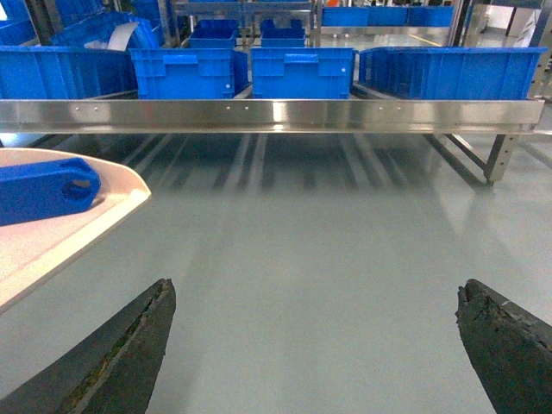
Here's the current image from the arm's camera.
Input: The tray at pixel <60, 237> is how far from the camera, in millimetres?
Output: approx. 278 mm
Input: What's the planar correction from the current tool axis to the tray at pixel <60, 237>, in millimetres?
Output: left 193 mm, then down 86 mm
